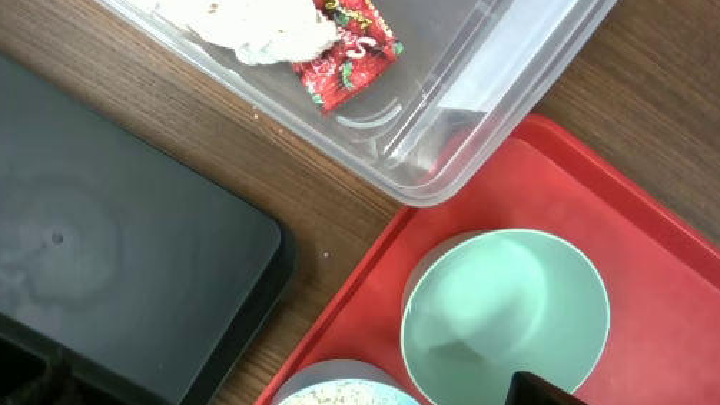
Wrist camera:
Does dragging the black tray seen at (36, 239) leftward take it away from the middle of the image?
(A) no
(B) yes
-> (B)
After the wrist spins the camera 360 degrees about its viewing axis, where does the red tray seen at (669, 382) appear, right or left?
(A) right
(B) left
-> (A)
